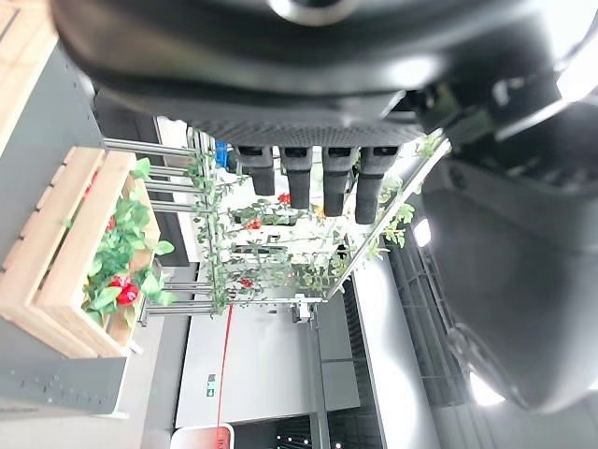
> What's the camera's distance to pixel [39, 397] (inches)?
23.1 inches from the camera.
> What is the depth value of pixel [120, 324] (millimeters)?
791 millimeters or so.
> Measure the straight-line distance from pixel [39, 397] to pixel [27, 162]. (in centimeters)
Around 48.5 centimeters.
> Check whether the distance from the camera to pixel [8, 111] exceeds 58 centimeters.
no
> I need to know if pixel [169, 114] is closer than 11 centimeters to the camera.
yes
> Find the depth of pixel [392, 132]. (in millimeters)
Approximately 74 millimeters.
